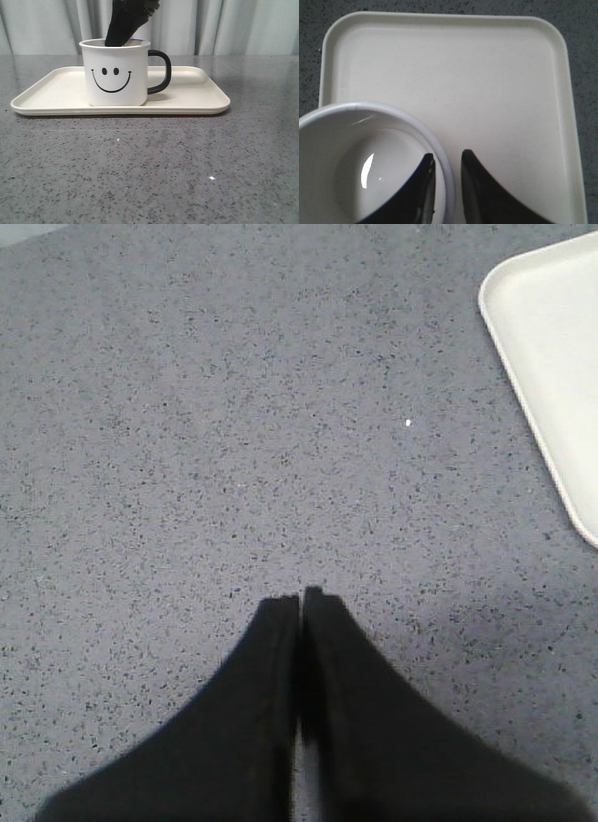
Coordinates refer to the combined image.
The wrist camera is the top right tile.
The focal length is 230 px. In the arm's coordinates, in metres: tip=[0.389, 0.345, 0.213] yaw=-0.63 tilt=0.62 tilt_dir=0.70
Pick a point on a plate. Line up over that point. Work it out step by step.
Plate: at (486, 70)
Where the gripper would land: (453, 169)
Gap right in the image ≈ 0.048 m
Gap up in the image ≈ 0.090 m
Image right, in the arm's axes = (cos(yaw), sin(yaw)) = (cos(-0.63), sin(-0.63)) = (0.808, -0.589)
Image up, in the arm's axes = (-sin(yaw), cos(yaw)) = (0.589, 0.808)
Move = gap right × image right + gap up × image up = 0.048 × (0.808, -0.589) + 0.090 × (0.589, 0.808) = (0.092, 0.044) m
New position = tip + move = (0.389, 0.345) + (0.092, 0.044) = (0.481, 0.389) m
Distance to move = √(0.092² + 0.044²) = 0.102 m
Lined up before moving (within 0.02 m)? 0.102 ≥ 0.02, so no
